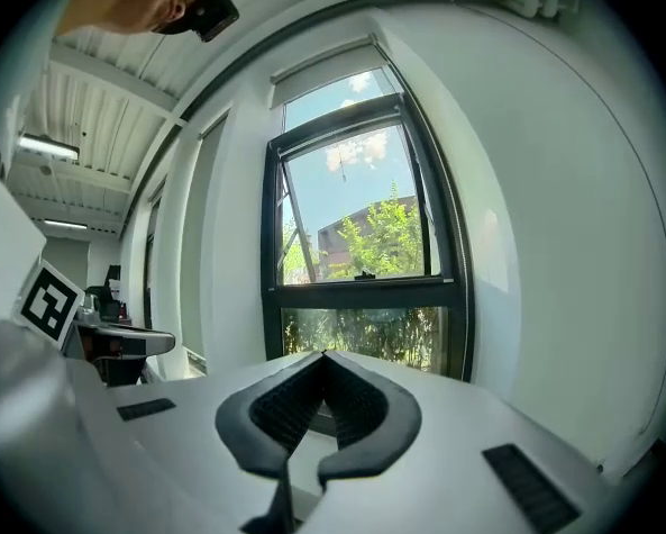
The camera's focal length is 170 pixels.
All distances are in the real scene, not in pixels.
> Distance between pixel <393, 349> and pixel <458, 262> please
Reply in plain English.
Close to 39.3 cm.
> Say the depth of pixel <458, 262>. Reply in plain English.
About 45.0 cm.
> Compute the depth of pixel <263, 207> in camera coordinates. Reply in plain English.
The depth is 74.9 cm.
> How far is pixel <213, 362> located from pixel <226, 135>? Reply in plain English.
Roughly 93.2 cm.
> Judging from the image, how far is pixel <245, 201> from pixel <263, 207>? Reply in plain English.
They're about 11.0 cm apart.
> Is it pixel <213, 362> or pixel <245, 201> that's farther from the camera? Reply in plain English.
pixel <245, 201>
> Say the depth of pixel <393, 349>. Reply in plain English.
It's about 60.8 cm away.
> Pixel <226, 135> is how far from the camera? Reply in plain English.
I'd say 57.3 cm.
